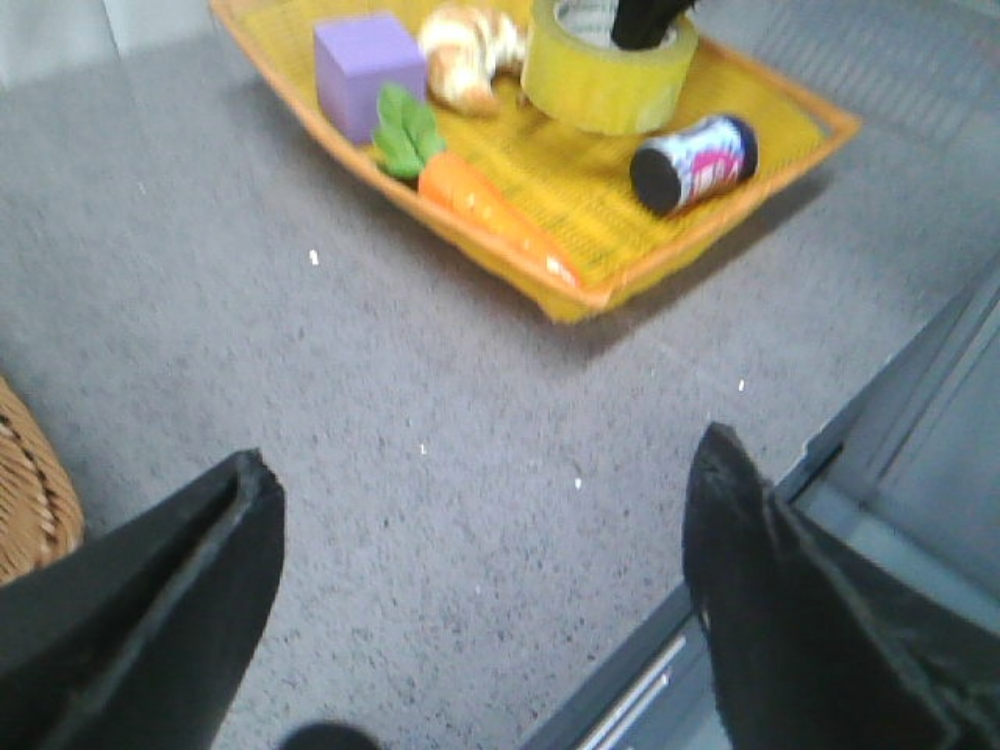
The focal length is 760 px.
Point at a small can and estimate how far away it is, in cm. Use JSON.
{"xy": [696, 163], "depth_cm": 49.9}
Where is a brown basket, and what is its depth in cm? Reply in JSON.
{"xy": [39, 508], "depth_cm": 28.2}
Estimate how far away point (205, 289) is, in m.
0.468
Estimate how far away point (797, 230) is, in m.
0.536
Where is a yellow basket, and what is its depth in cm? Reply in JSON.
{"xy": [564, 175], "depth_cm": 55.8}
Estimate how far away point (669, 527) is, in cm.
36.5
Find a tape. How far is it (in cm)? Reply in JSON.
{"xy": [596, 86], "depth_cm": 49.1}
